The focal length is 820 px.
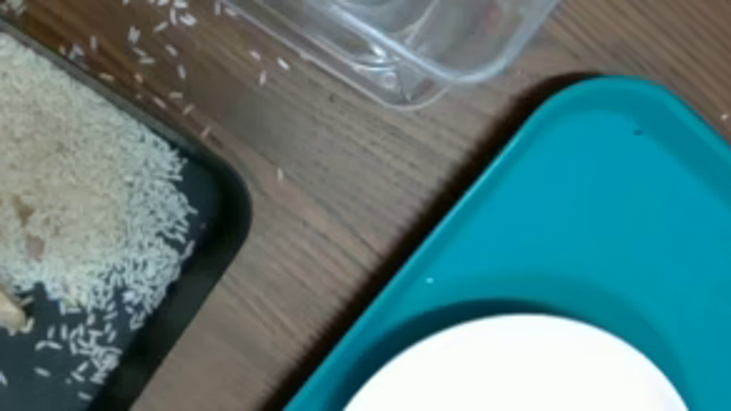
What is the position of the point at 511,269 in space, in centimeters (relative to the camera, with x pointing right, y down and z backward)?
(6.6, 3.0, -39.7)

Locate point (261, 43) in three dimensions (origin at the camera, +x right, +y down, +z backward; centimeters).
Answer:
(-4.7, -7.1, -35.7)

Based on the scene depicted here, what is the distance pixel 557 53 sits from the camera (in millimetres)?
389

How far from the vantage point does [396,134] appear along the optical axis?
0.38 m

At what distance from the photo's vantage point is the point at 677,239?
1.354ft

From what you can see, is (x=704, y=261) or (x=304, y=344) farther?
(x=704, y=261)

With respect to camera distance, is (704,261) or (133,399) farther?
(704,261)

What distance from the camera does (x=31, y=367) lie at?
351 millimetres

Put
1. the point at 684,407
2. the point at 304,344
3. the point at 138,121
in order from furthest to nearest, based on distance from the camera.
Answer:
the point at 684,407 → the point at 304,344 → the point at 138,121

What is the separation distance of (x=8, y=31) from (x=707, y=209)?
330mm

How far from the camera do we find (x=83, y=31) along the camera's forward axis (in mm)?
338

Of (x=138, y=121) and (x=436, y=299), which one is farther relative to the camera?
(x=436, y=299)

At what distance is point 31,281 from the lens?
0.34m

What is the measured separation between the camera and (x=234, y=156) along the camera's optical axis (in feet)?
1.19

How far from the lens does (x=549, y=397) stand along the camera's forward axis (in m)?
0.41

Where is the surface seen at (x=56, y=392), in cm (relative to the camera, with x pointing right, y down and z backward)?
(-14.2, 8.6, -35.6)

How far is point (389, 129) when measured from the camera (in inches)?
14.80

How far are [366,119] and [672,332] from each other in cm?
18.2

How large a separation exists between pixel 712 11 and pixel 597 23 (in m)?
0.05

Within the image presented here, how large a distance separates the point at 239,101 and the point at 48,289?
0.12 m

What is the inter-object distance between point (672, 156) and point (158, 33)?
0.796ft

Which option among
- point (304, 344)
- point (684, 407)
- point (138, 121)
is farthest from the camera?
point (684, 407)
